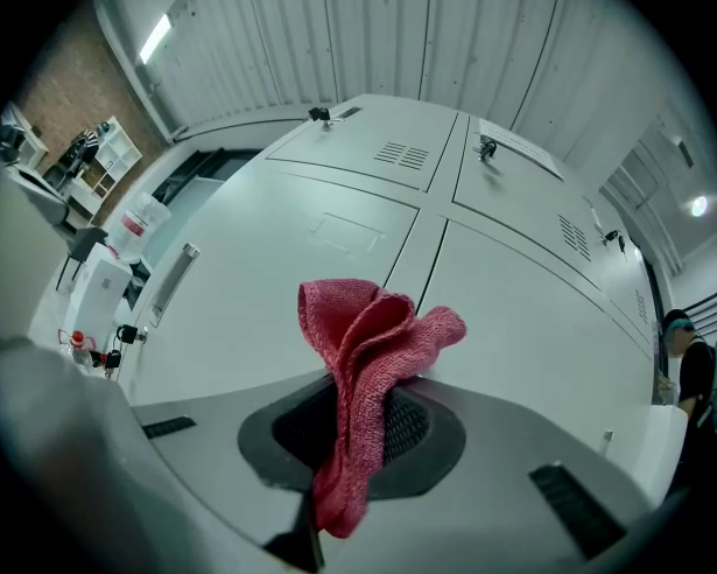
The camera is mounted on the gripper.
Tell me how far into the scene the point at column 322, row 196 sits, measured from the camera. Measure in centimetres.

18.3cm.

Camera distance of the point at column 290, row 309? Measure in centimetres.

13.6cm.

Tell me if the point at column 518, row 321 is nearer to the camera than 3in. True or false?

False.

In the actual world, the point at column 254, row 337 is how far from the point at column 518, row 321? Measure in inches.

8.8in.

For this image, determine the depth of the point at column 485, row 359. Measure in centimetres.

11.3cm.

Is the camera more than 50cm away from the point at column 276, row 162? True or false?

False.

